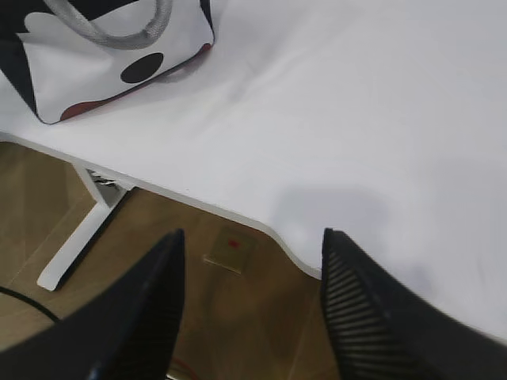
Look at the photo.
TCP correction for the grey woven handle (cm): left by 15, up by 6
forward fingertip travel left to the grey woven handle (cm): 26
